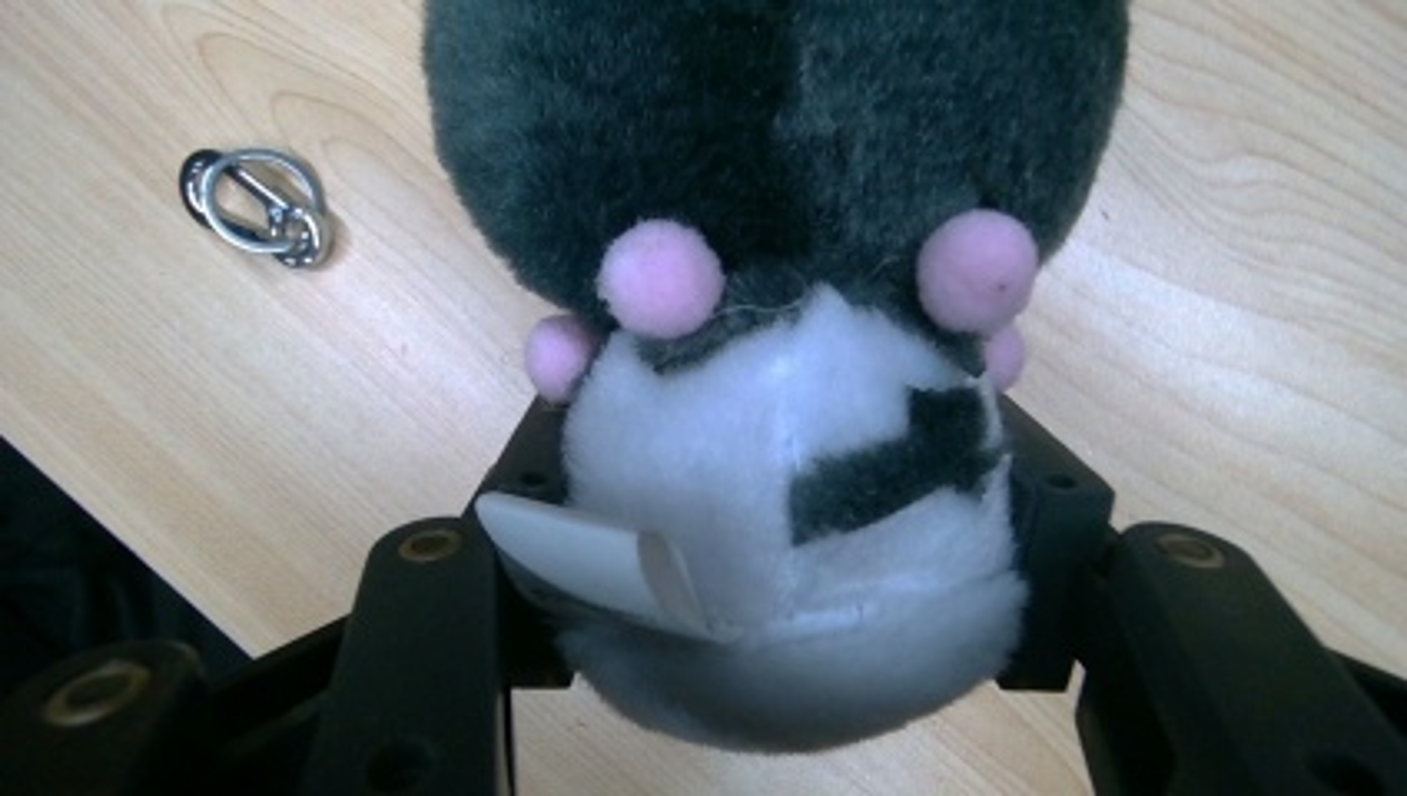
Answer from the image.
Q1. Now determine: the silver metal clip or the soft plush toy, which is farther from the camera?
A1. the silver metal clip

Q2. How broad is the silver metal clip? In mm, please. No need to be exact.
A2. 31 mm

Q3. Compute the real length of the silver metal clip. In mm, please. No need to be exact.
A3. 47 mm

